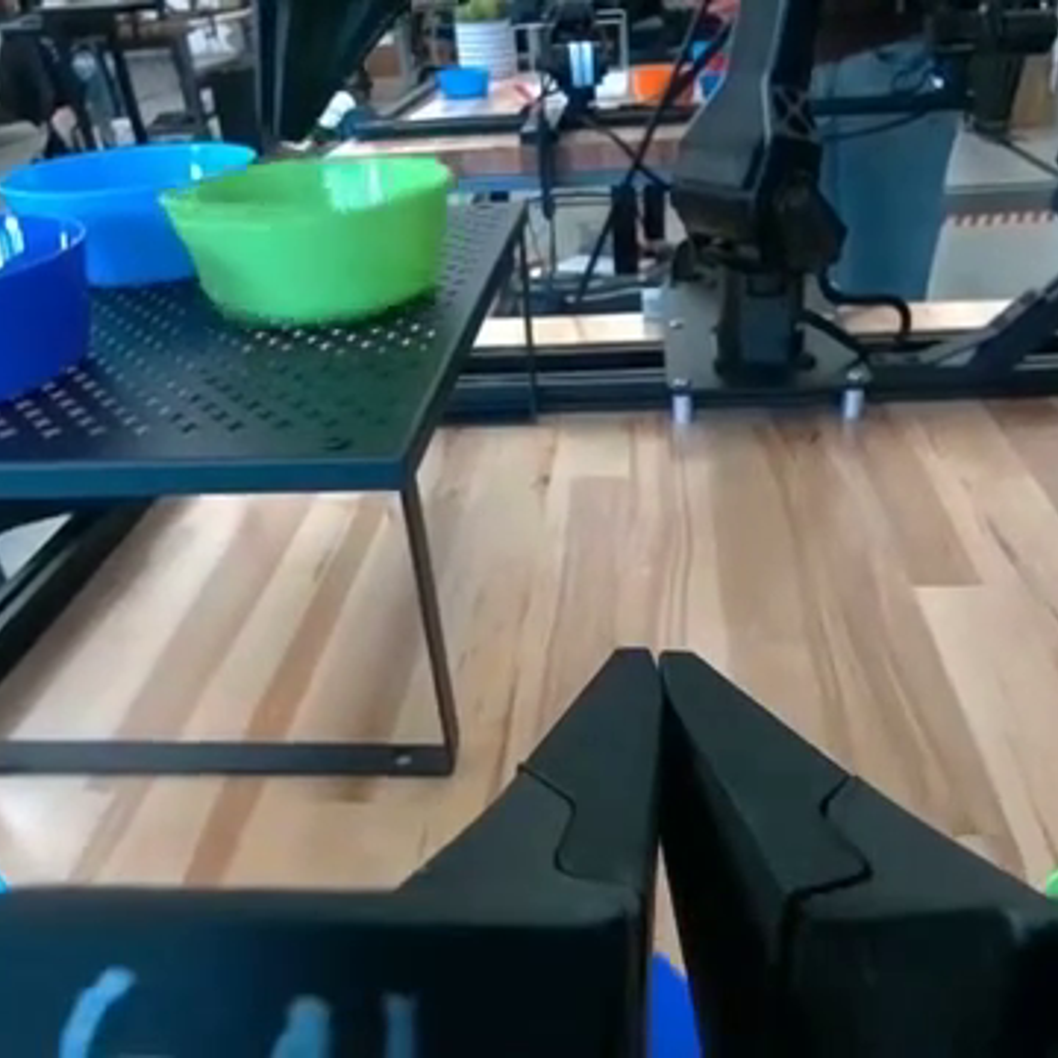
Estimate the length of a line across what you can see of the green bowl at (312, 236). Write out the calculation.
Real size ≈ 9.5 cm
Edge pixels: (188, 247), (441, 236)
Size in pixels = √((441 − 188)² + (247 − 236)²) = 253 px
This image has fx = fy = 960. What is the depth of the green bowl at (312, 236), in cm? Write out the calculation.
Depth = focal length × real size ÷ size in pixels = 960 × 9.5 ÷ 253 = 36.0 cm
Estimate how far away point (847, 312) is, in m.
0.64
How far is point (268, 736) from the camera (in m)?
0.37
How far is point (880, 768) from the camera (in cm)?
33.5
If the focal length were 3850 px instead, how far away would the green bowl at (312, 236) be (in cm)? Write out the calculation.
Depth = focal length × real size ÷ size in pixels = 3850 × 9.5 ÷ 253 = 144.6 cm
